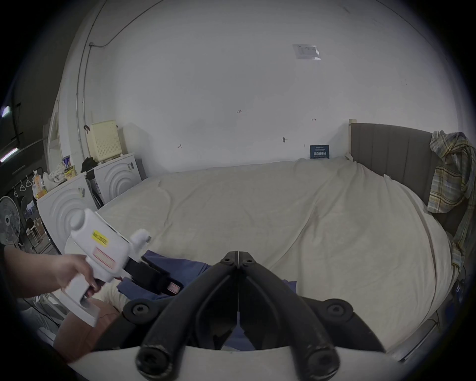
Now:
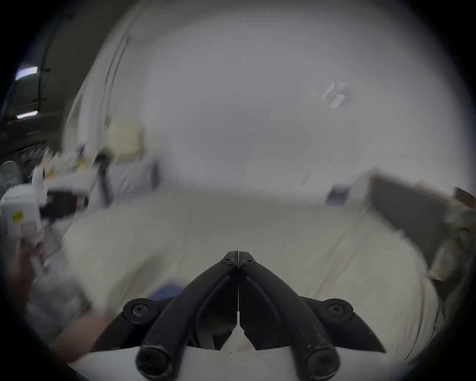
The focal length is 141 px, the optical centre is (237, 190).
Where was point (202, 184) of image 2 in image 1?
[186, 166]
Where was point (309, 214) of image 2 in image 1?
[291, 170]
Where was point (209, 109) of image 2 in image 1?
[179, 93]
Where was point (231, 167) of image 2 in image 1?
[210, 143]
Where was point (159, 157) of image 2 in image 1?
[141, 151]
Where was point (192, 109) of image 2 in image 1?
[164, 97]
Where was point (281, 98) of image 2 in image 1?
[246, 68]
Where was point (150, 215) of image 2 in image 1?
[138, 201]
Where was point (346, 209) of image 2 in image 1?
[331, 162]
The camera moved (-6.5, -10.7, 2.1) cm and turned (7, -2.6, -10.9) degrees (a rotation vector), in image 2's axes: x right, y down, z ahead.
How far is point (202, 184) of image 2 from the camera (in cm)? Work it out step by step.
In image 1: (186, 166)
Lens distortion: small
Corrected for the turn = (186, 166) rotated by (-7, 2.6, 10.9) degrees = (198, 175)
Shift in y = 175 - 184 = -9 px, too small to triangulate
Depth ≈ 140.0 cm
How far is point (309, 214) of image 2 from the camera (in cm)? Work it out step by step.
In image 1: (291, 170)
Lens distortion: too large to triangulate
Depth ≈ 81.4 cm
